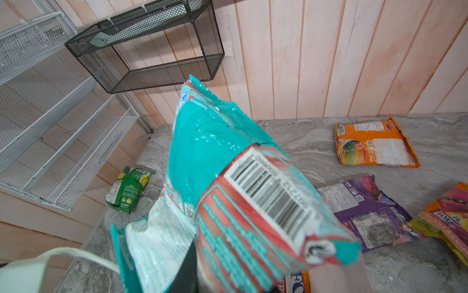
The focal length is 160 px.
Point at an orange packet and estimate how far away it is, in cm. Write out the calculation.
Position in the image: (374, 142)
Edge pixels: (377, 164), (379, 121)
Size in pixels = √((379 - 377)² + (164 - 121)²) = 43 px
Actual size ≈ 10.6 cm
Depth = focal length × actual size / size in pixels = 160 × 10.6 / 43 = 39.4 cm
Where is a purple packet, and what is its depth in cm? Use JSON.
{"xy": [366, 211], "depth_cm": 32.0}
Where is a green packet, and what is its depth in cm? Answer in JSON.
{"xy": [122, 195], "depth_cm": 52.1}
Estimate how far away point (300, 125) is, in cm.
52.6
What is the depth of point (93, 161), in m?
0.47
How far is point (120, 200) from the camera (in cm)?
51.8
